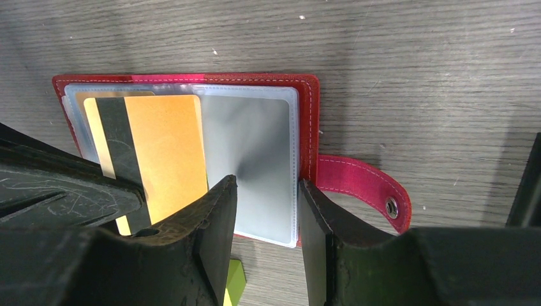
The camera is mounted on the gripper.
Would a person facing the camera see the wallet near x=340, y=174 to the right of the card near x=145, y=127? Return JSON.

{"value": "no"}

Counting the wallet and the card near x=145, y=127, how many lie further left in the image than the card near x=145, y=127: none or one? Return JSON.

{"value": "none"}

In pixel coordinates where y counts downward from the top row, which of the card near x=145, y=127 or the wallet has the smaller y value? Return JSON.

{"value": "the card"}

